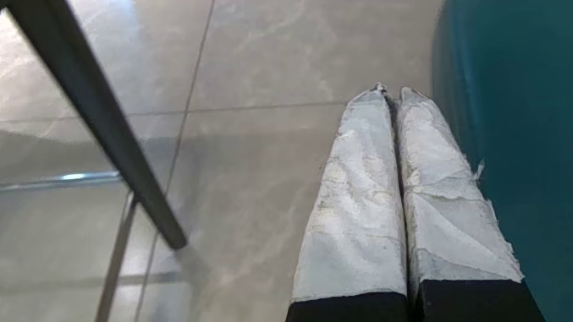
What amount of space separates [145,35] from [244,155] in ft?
1.64

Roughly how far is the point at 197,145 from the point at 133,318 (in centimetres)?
35.6

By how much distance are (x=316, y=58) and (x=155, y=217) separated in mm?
553

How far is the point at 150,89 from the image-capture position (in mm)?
1226

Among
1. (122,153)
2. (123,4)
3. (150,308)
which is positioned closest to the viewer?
(122,153)

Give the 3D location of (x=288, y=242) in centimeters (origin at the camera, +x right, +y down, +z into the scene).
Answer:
(0.5, 13.4, 91.9)

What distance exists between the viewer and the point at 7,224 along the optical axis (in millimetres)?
1017

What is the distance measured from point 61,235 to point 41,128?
11.69 inches

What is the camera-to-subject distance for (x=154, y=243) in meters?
0.95

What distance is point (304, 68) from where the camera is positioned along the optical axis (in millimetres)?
1196

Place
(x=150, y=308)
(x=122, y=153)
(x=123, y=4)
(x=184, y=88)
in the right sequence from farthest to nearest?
(x=123, y=4) → (x=184, y=88) → (x=150, y=308) → (x=122, y=153)

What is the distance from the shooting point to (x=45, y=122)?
118.6 centimetres

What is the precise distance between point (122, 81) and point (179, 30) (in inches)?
7.86

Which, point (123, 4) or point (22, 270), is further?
point (123, 4)

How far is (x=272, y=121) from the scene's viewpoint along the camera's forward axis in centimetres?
110.5

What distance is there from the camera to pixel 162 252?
94.3 centimetres

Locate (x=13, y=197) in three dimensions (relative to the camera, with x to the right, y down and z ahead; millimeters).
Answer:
(-500, 65, 1056)

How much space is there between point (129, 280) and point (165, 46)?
2.020ft

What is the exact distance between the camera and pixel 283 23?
1.32 meters

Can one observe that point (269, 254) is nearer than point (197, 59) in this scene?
Yes

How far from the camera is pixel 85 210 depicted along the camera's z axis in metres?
1.02

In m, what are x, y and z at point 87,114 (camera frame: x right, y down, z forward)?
(-0.235, -0.057, 0.672)
